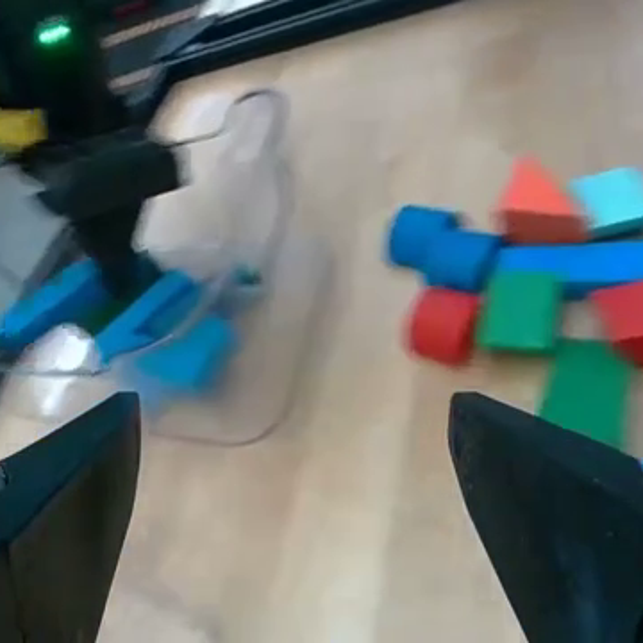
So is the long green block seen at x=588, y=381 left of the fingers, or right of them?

For the long green block seen at x=588, y=381, it's right.

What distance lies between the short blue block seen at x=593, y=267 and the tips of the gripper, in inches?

Something like 8.5 in.

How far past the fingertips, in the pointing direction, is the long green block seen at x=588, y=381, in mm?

Looks like 113 mm.

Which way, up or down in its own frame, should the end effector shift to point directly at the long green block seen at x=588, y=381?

For pointing at the long green block seen at x=588, y=381, the required vertical shift in gripper coordinates is down.

